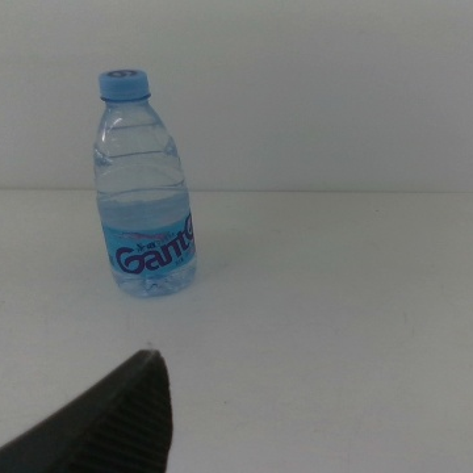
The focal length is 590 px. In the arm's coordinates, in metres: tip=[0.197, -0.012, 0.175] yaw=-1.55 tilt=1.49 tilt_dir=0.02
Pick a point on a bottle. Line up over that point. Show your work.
Bottle: at (141, 183)
Spot straight below the gripper: below the picture
Gap right in the picture ≈ -0.133 m
Gap up in the picture ≈ 0.302 m
Picture right, in the arm's axes = (cos(yaw), sin(yaw)) = (cos(-1.55), sin(-1.55)) = (0.021, -1.000)
Picture up, in the arm's axes = (-sin(yaw), cos(yaw)) = (1.000, 0.021)
Move = gap right × picture right + gap up × picture up = -0.133 × (0.021, -1.000) + 0.302 × (1.000, 0.021) = (0.299, 0.139) m
Target = tip + move = (0.197, -0.012) + (0.299, 0.139) = (0.496, 0.127) m
Distance to move = √(0.299² + 0.139²) = 0.330 m
Lined up before moving (within 0.02 m)? 0.330 ≥ 0.02, so no
